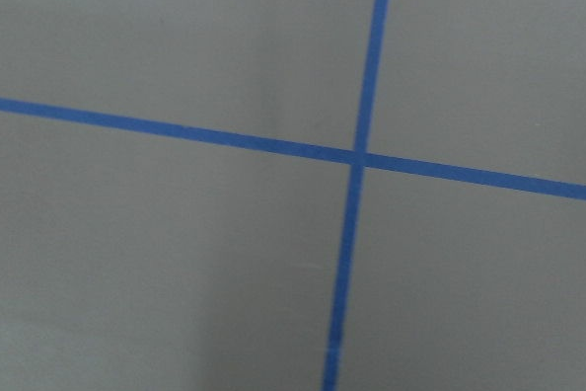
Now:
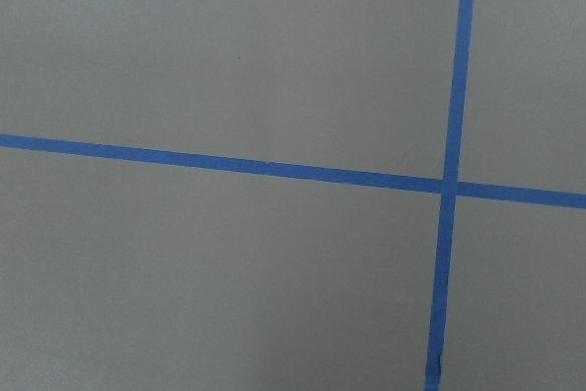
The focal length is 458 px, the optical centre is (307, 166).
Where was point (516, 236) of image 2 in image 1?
[420, 208]
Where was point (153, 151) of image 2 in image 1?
[76, 112]
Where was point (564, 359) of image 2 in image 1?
[458, 329]
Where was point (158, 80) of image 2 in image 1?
[85, 42]
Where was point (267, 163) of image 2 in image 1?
[186, 128]
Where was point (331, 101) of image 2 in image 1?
[251, 69]
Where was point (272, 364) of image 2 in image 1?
[181, 323]
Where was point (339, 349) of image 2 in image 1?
[245, 310]
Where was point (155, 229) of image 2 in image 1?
[75, 188]
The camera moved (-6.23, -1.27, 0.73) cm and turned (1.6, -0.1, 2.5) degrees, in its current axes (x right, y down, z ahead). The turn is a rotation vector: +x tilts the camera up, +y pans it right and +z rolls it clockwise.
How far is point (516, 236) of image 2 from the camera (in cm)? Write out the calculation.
Match in image 1: (420, 208)
Lens distortion: small
Corrected for the turn = (420, 208) rotated by (-1.6, 0.1, -2.5) degrees = (423, 216)
Parallax in x = 423 - 516 = -93 px
Pixels from centre = 423 - 307 = 116 px
Depth = (focal length * move right - pixels from centre * move ahead) / parallax = (458 * (-6.23) - 116 * 0.73) / (-93) = (-2853.34 - 84.68) / (-93) = -2938.02 / (-93) = 31.6 cm
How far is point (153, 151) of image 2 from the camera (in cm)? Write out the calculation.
Match in image 1: (76, 112)
Lens distortion: small
Corrected for the turn = (76, 112) rotated by (-1.6, 0.1, -2.5) degrees = (76, 135)
Parallax in x = 76 - 153 = -77 px
Pixels from centre = 76 - 307 = -231 px
Depth = (focal length * move right - pixels from centre * move ahead) / parallax = (458 * (-6.23) - (-231) * 0.73) / (-77) = (-2853.34 - (-168.63)) / (-77) = -2684.71 / (-77) = 34.9 cm
